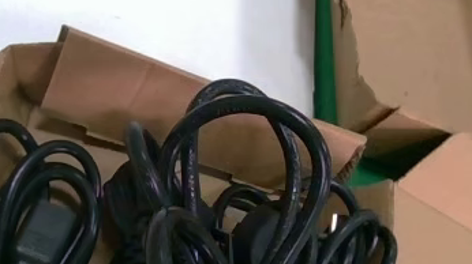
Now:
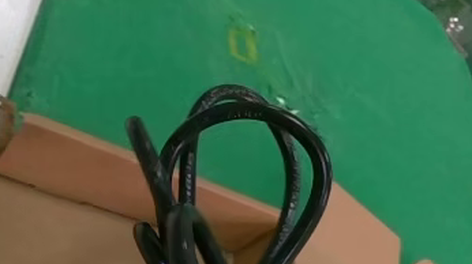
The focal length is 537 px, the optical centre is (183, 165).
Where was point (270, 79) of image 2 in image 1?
out of view
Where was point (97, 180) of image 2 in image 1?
out of view
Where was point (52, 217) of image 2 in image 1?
out of view
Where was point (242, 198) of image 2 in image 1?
out of view
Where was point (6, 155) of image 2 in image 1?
out of view
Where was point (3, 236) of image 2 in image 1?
out of view
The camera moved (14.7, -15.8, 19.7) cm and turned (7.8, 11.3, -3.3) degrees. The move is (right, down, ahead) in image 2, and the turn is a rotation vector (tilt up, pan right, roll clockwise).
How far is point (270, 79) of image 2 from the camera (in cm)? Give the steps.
In image 1: out of view, so can't triangulate
Depth by eye ≈ 48.9 cm
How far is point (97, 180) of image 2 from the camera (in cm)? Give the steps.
In image 1: out of view, so can't triangulate
Depth by eye ≈ 29.6 cm
